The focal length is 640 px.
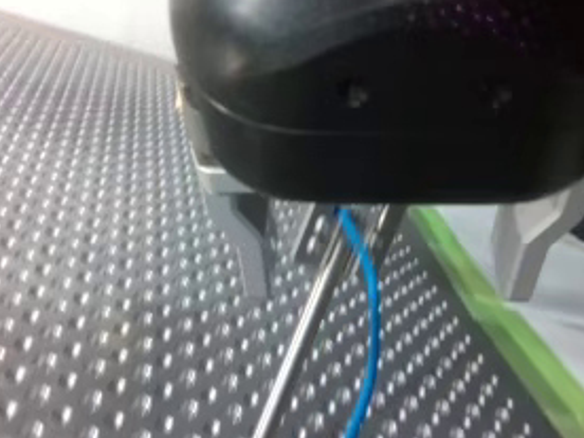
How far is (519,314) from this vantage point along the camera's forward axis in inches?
19.01

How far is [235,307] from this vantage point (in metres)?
0.364

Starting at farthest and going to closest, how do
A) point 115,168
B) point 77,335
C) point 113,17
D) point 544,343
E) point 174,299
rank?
point 113,17 → point 115,168 → point 544,343 → point 174,299 → point 77,335

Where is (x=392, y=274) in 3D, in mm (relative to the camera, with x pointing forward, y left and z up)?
(472, -75, -41)

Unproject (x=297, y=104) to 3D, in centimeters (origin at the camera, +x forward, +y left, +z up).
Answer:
(8.2, -0.1, 1.4)

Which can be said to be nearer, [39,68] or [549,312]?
[549,312]

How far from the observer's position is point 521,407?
1.204ft

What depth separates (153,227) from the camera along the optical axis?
0.417 m

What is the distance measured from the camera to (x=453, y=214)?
652mm

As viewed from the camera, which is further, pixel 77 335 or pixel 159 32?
pixel 159 32

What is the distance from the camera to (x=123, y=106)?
60.2 cm

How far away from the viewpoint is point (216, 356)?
0.321 m

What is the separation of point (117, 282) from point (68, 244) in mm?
42

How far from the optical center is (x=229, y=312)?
0.358m

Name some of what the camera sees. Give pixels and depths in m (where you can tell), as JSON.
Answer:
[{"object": "thin upright post", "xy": [295, 362], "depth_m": 0.227}, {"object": "blue cable", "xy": [373, 331]}]

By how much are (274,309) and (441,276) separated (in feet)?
0.582

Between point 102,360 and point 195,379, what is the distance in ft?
0.137

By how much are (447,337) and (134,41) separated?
970 millimetres
